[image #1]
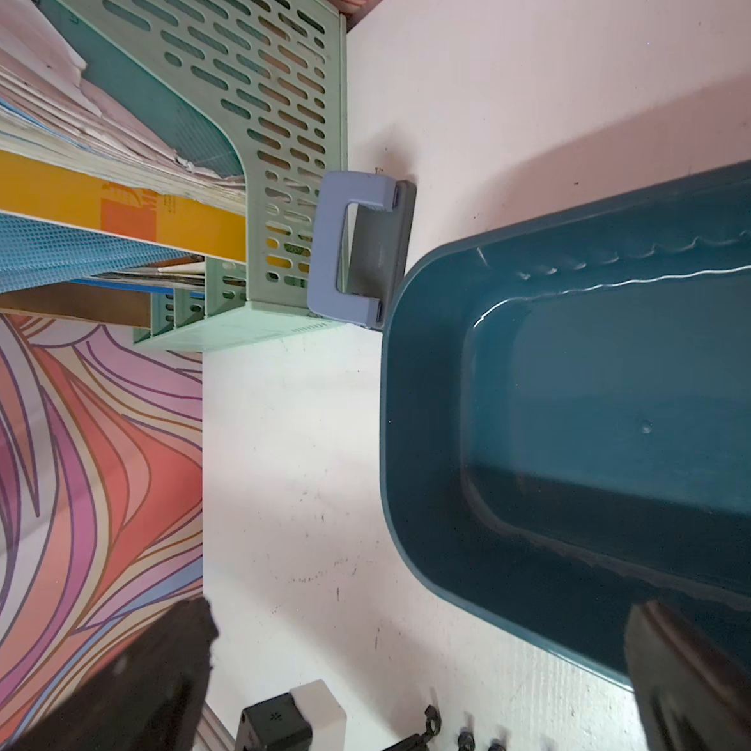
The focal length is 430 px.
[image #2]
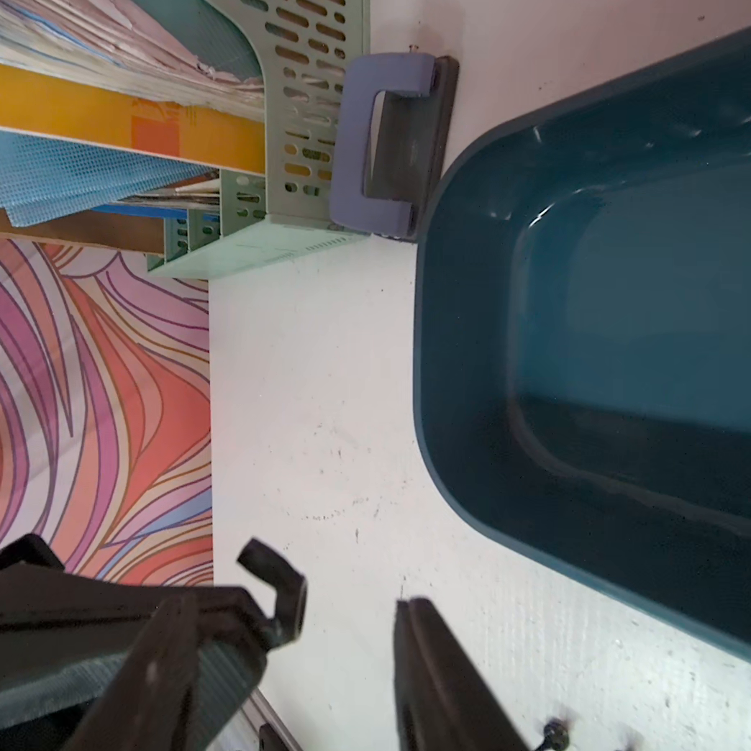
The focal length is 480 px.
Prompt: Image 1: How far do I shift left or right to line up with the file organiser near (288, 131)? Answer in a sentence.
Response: Lining my fingers up with the file organiser near (288, 131) takes a sideways move of 11.6cm left.

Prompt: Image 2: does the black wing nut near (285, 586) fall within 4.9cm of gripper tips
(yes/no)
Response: Yes

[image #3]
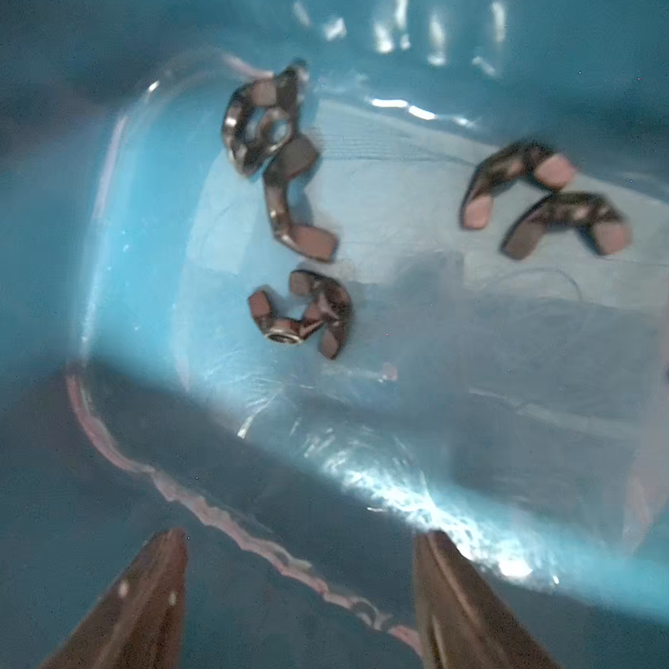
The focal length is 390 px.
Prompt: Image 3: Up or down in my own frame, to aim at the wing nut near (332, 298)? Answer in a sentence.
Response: To line up on the wing nut near (332, 298), the camera view shows the gripper should go up.

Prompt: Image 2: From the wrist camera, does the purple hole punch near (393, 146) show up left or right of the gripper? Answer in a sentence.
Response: In the photo, the purple hole punch near (393, 146) is found to the right of the gripper.

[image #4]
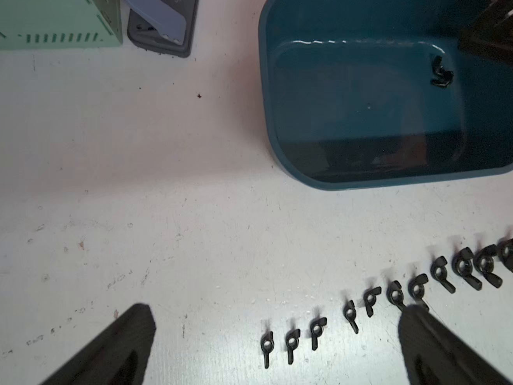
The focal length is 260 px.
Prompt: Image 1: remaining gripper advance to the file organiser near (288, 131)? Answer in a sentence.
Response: The forward offset of the file organiser near (288, 131) from the gripper's fingertips along the gripper's pointing direction is 33.0cm.

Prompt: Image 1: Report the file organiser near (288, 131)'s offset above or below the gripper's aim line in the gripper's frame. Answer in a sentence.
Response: Looking through the wrist camera, the vertical separation between the gripper's forward line and the file organiser near (288, 131) is 10.2cm up.

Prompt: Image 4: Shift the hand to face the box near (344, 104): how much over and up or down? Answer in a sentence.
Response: Lining the jaws up with the box near (344, 104) requires a translation of 7.3cm right and 2.5cm up.

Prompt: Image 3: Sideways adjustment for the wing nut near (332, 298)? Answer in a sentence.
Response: To line the gripper up with the wing nut near (332, 298), it needs to move 0.7cm right.

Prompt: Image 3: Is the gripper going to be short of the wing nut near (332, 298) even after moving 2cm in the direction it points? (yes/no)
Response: Yes

